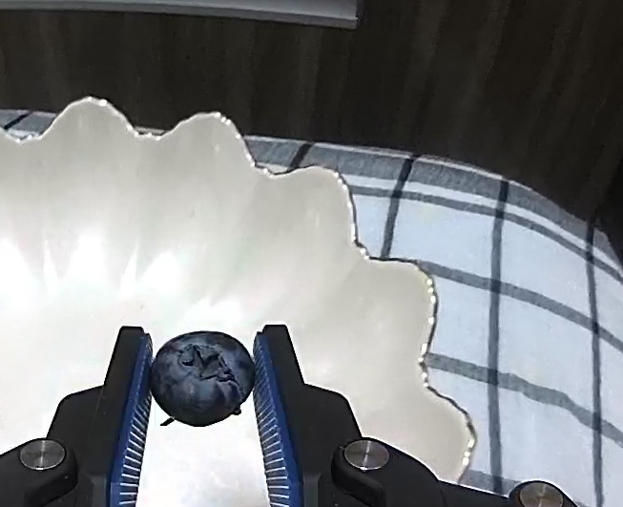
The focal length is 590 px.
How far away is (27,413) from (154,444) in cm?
5.6

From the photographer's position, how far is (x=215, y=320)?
26.2 cm

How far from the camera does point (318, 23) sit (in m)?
0.633

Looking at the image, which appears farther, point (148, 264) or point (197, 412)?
point (148, 264)

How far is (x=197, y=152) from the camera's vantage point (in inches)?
10.34

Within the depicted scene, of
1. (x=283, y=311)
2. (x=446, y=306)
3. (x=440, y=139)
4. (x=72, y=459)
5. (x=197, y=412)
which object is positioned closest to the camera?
(x=72, y=459)

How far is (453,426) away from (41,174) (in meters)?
0.211

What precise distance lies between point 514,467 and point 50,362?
0.690ft

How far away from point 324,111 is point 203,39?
0.584 ft

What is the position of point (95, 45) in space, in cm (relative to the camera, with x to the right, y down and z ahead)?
(-25.9, -25.3, 65.0)

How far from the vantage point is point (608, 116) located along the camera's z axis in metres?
0.724

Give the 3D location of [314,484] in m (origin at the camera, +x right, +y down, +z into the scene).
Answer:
(0.001, 0.031, 0.075)

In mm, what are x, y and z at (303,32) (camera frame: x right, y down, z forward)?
(-4, -251, 643)

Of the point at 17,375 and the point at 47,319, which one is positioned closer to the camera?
the point at 17,375

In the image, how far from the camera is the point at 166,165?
10.41 inches

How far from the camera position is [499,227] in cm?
32.7

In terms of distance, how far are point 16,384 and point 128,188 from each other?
0.345ft

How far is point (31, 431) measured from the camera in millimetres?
217

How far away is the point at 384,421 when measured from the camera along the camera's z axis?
0.676 feet

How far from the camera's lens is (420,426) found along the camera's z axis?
192 millimetres

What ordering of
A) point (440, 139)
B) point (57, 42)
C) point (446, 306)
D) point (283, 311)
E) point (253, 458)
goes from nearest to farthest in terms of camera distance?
point (253, 458), point (283, 311), point (446, 306), point (57, 42), point (440, 139)

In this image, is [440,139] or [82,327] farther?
[440,139]

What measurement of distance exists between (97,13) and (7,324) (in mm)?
496
